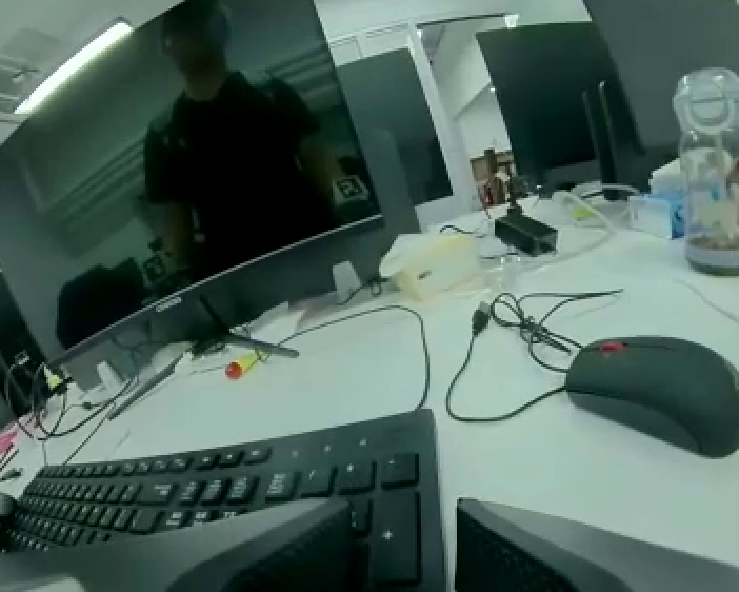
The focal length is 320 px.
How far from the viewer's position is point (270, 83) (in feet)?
1.12

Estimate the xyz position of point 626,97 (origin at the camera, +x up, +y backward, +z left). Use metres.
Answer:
(0.302, -0.343, -0.355)

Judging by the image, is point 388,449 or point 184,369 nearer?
point 388,449

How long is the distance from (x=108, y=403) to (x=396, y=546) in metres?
0.64

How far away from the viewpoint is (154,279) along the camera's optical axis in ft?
1.34

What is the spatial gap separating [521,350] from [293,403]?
7.84 inches

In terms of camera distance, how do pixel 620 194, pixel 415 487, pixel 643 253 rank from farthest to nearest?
pixel 620 194
pixel 643 253
pixel 415 487

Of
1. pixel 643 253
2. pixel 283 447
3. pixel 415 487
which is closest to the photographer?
pixel 415 487

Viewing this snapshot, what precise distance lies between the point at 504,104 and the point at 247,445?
32.38 inches

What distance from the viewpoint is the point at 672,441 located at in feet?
0.31

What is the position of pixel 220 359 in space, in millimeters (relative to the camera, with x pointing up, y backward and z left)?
(-85, -426, 213)

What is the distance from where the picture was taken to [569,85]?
23.24 inches

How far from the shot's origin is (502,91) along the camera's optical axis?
0.65 metres

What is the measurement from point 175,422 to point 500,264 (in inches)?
18.04

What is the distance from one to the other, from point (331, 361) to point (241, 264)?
184 mm

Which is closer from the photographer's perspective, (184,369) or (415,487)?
(415,487)

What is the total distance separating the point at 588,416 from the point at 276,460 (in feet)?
0.55

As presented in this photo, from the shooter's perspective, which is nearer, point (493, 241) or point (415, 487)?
point (415, 487)

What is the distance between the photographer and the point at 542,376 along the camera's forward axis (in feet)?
0.59

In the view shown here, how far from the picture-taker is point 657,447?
3.84 inches

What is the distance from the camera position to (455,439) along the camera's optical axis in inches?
6.21

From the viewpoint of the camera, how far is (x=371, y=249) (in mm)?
544

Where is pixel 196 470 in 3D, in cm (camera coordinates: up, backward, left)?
(-10.4, -16.6, 11.0)
